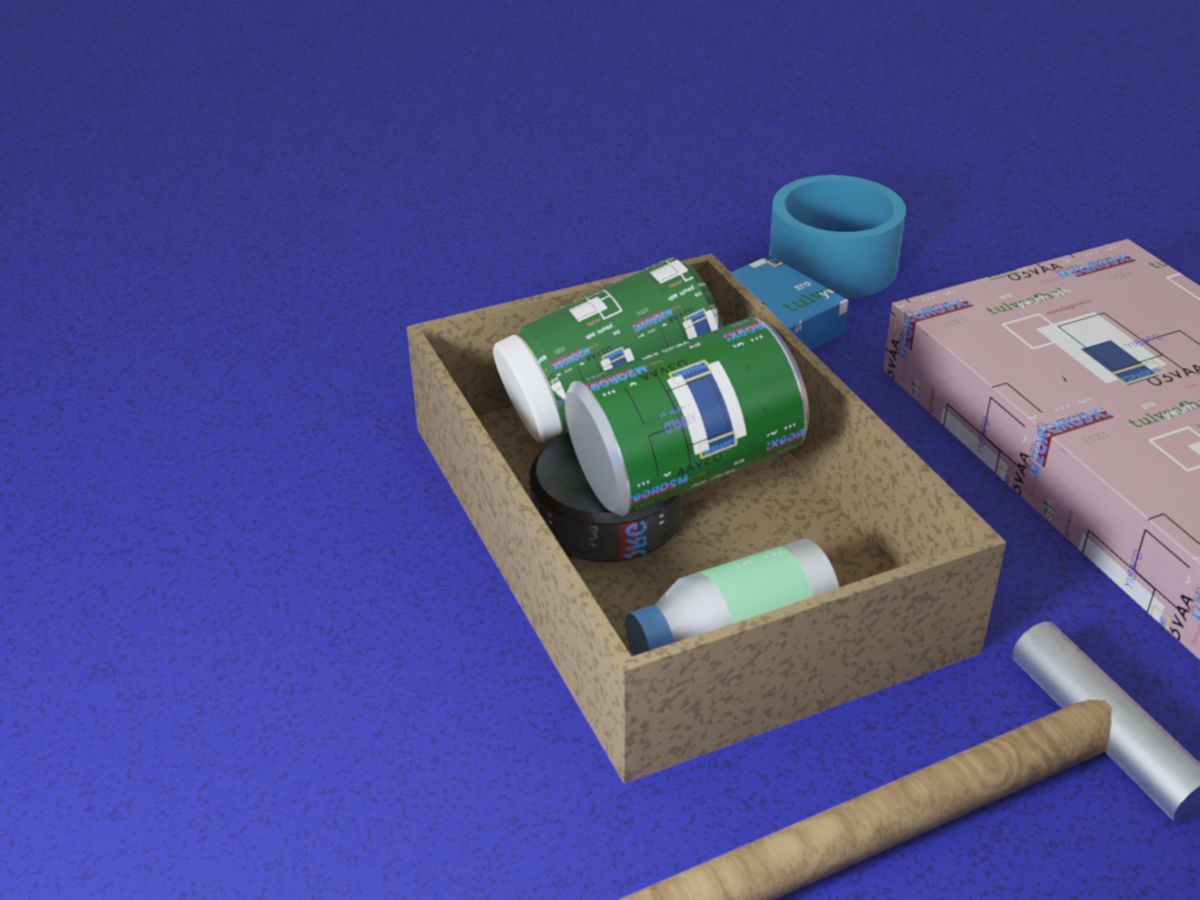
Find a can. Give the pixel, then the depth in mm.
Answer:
[687,415], 713 mm

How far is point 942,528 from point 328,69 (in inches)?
32.63

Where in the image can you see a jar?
(600, 338)

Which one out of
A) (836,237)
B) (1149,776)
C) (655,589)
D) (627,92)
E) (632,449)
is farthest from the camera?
(627,92)

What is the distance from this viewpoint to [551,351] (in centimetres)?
79.0

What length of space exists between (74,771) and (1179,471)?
1.893 feet

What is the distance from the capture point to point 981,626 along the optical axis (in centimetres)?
71.1

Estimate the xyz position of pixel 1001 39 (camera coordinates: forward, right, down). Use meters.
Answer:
(1.360, 0.382, -0.391)

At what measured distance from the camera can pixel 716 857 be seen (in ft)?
1.989

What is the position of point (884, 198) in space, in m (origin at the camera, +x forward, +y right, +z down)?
(1.015, 0.202, -0.179)

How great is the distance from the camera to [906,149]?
117.7 centimetres

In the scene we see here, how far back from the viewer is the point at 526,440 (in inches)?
34.00

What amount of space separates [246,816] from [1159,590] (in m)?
0.465

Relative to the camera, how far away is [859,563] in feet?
2.541

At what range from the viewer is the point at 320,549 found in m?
0.791

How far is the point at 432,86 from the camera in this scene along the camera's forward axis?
1.283 meters

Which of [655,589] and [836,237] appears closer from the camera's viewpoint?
[655,589]

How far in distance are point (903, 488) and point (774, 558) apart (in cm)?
8.5

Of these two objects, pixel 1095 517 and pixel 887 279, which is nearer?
pixel 1095 517
